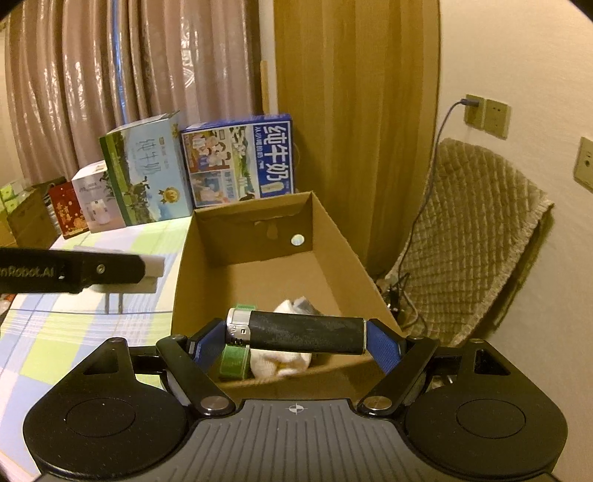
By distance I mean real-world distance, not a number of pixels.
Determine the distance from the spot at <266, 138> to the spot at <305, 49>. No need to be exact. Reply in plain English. They're about 28cm apart.
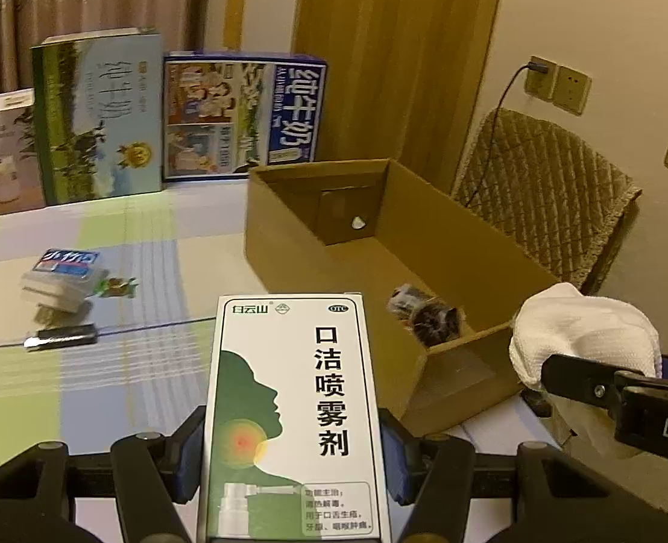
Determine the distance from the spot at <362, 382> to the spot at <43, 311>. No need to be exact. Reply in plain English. They're about 45cm apart.
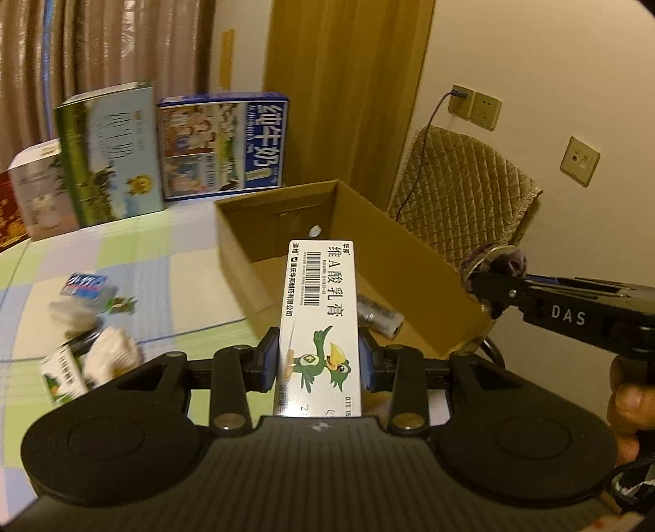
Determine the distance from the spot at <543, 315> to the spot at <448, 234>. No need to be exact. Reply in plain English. They're about 72cm apart.
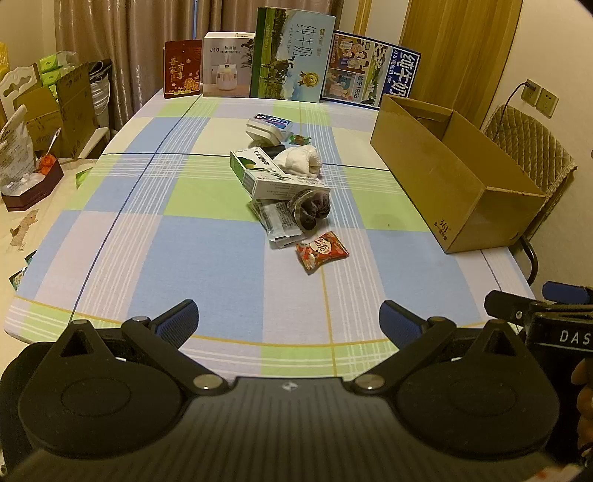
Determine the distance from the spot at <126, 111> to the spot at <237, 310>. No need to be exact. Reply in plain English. They're about 171cm apart.
